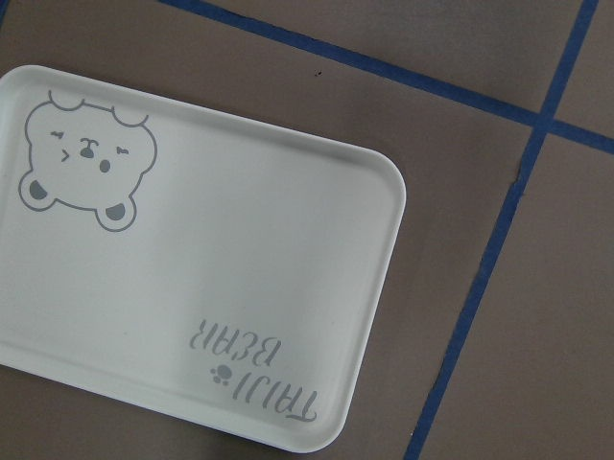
what depth is the spot at pixel (247, 221) at
=> 32.2cm
Distance of the spot at pixel (387, 230) from the lens?
=> 31.4cm
Depth to the spot at pixel (213, 254), please.
=> 32.5cm
For this image, determine the depth of the spot at pixel (45, 387).
=> 34.0cm
How far is the spot at pixel (211, 244) to the spot at pixel (247, 221)?
=> 3.2cm
